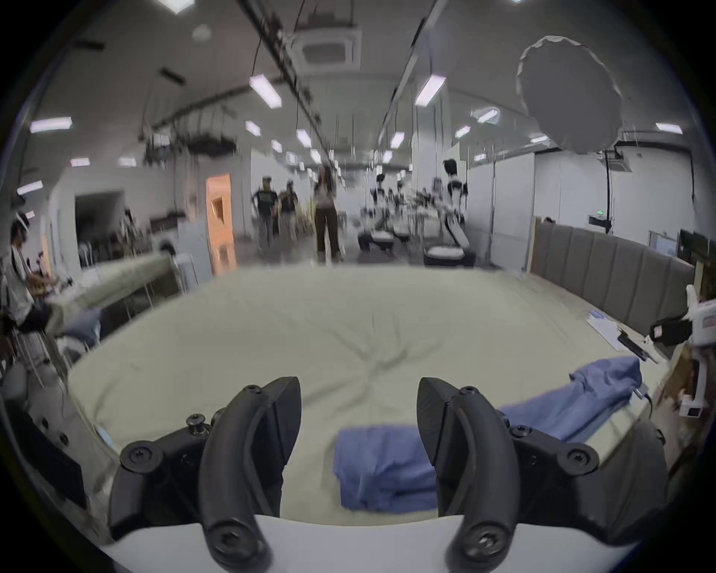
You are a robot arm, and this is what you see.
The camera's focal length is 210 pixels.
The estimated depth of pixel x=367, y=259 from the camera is 361 cm.
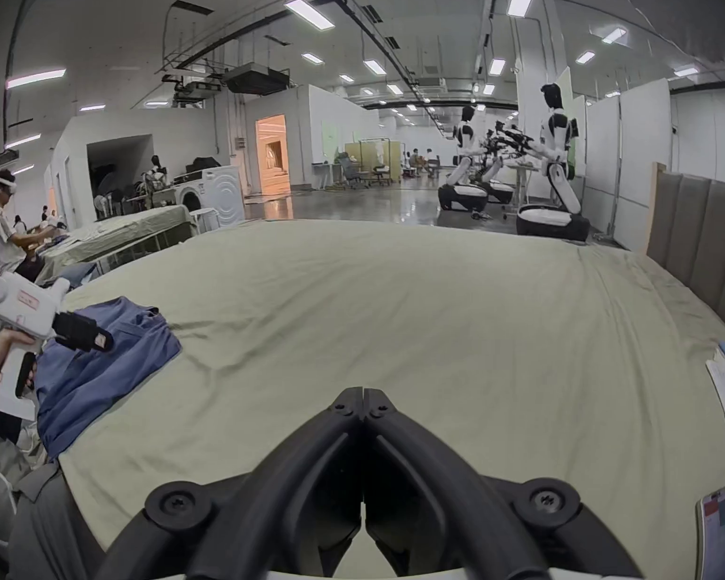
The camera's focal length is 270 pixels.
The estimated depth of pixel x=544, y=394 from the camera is 26 cm.
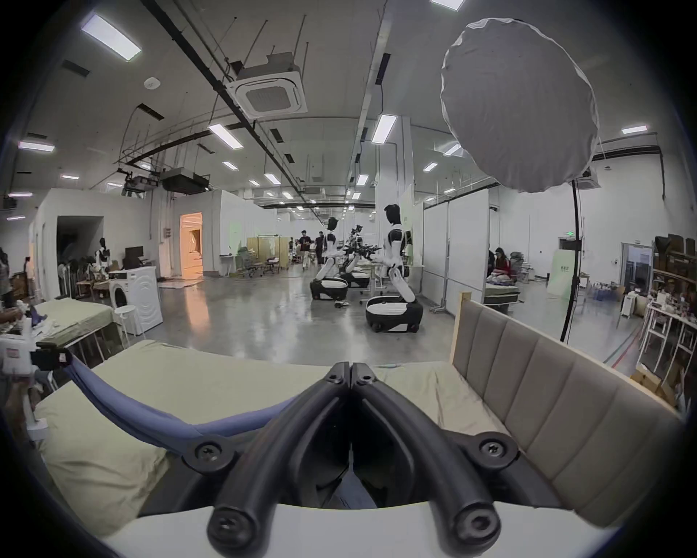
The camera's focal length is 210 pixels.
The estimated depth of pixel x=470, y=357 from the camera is 77 cm.
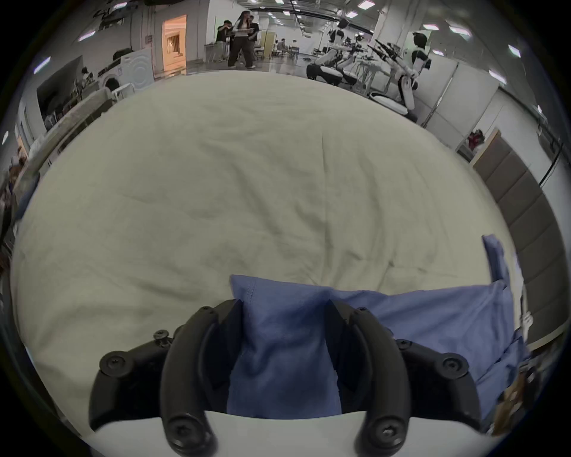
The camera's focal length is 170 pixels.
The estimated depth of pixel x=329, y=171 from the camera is 18 cm.
